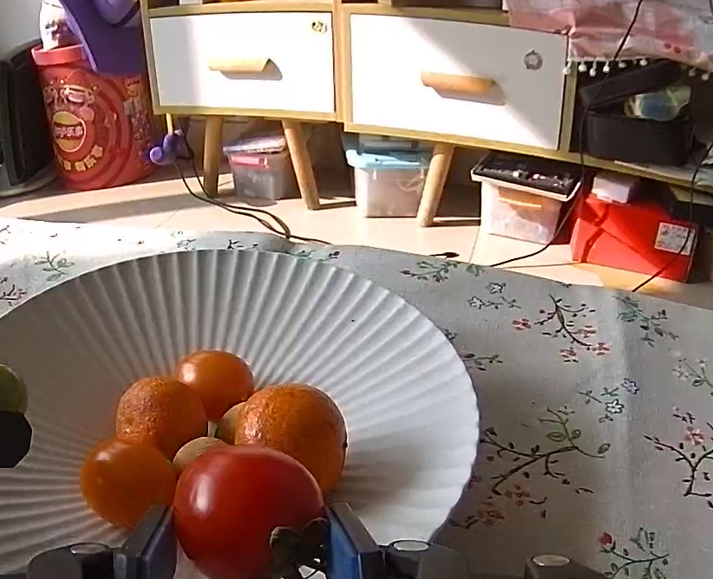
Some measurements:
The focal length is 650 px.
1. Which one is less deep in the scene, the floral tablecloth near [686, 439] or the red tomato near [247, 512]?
the red tomato
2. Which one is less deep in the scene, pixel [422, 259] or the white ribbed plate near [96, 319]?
the white ribbed plate near [96, 319]
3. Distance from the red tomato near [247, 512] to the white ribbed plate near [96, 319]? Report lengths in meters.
0.181 meters
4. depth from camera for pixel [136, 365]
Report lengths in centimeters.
26.9 centimeters
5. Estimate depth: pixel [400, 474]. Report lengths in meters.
0.209 meters
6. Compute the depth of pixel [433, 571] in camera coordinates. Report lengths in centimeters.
9.0 centimeters
